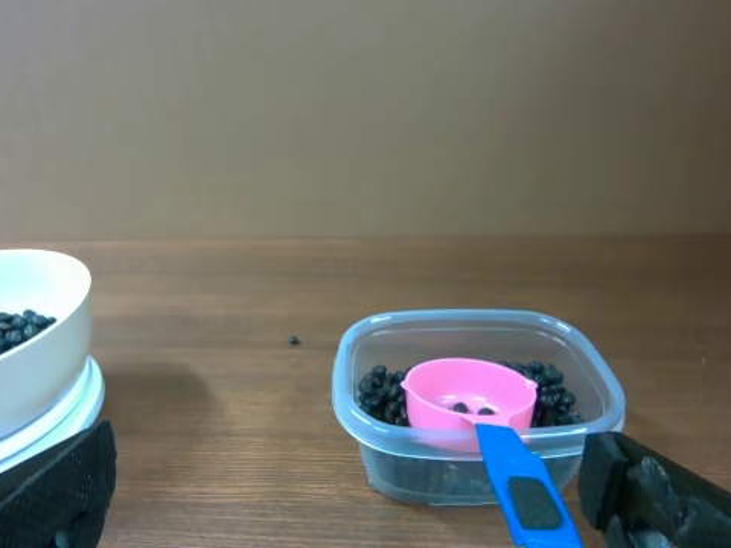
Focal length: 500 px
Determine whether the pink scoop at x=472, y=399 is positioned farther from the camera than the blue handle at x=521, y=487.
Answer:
yes
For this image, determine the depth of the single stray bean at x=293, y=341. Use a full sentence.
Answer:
Judging by eye, the single stray bean at x=293, y=341 is 43.4cm from the camera.
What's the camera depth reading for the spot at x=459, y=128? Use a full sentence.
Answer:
The spot at x=459, y=128 lies at roughly 57.3cm from the camera.
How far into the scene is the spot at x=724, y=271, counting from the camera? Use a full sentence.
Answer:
In this image, the depth of the spot at x=724, y=271 is roughly 54.9cm.
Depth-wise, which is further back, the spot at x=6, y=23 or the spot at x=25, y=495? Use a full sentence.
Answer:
Of the spot at x=6, y=23 and the spot at x=25, y=495, the one farther from the camera is the spot at x=6, y=23.
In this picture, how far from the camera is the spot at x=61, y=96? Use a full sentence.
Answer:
The estimated depth of the spot at x=61, y=96 from the camera is 54.5cm.
